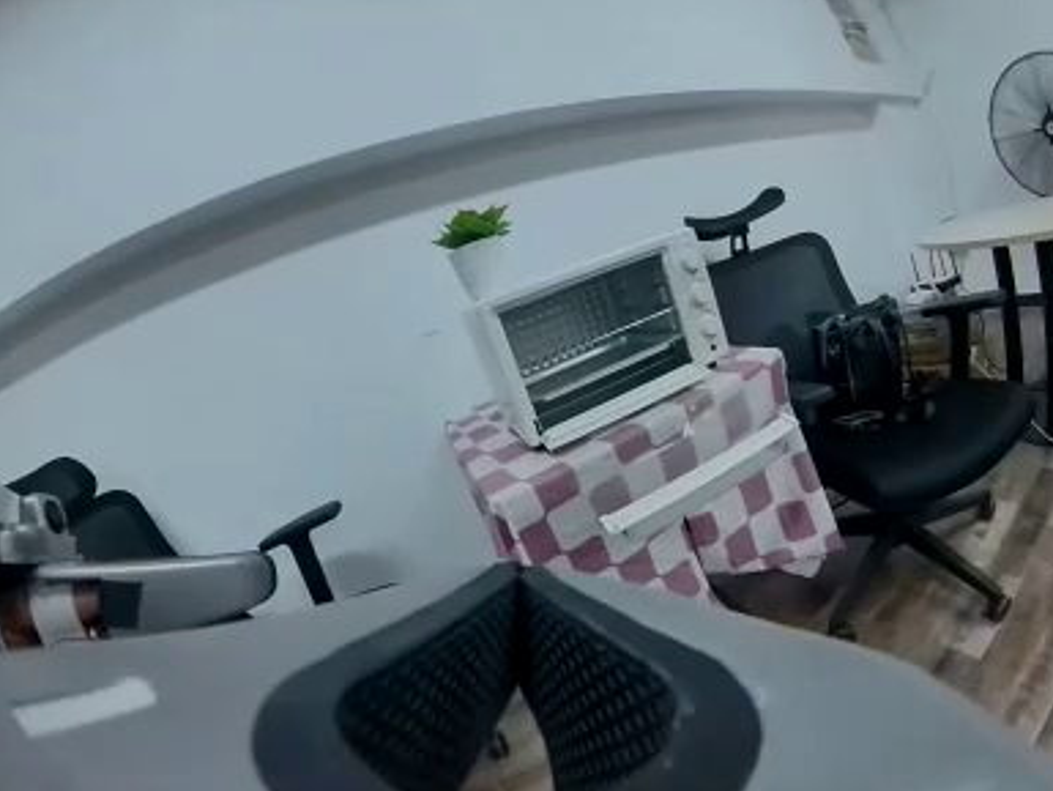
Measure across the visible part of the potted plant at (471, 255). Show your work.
Real size ~ 15.2 cm
Edges: (471, 209), (471, 296)
Apparent size = 296 - 209 = 87 px
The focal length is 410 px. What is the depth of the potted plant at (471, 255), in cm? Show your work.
Distance = focal length * real size / apparent size = 410 * 15.2 / 87 = 71.6 cm
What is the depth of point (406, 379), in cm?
110.9
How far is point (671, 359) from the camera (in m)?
0.736
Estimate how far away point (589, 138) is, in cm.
124.5
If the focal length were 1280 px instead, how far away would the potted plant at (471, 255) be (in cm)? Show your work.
Distance = focal length * real size / apparent size = 1280 * 15.2 / 87 = 223.6 cm
